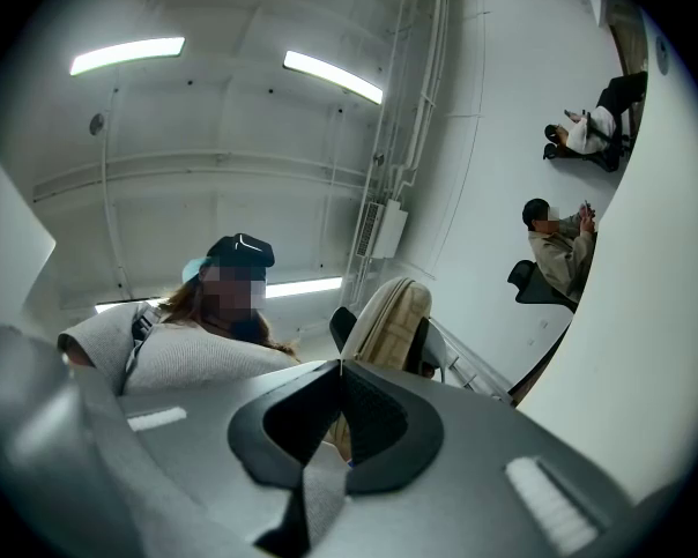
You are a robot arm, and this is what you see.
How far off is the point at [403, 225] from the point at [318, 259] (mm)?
Best guess: 1521 millimetres.
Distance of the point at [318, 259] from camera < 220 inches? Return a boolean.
True
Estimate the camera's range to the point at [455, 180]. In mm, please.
I'd estimate 2049 millimetres.
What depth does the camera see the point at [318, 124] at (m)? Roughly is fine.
The point at [318, 124] sits about 1.93 metres away.
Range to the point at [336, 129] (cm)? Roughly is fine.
Roughly 210 centimetres.
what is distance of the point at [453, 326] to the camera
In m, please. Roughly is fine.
Maybe 2.38 metres.
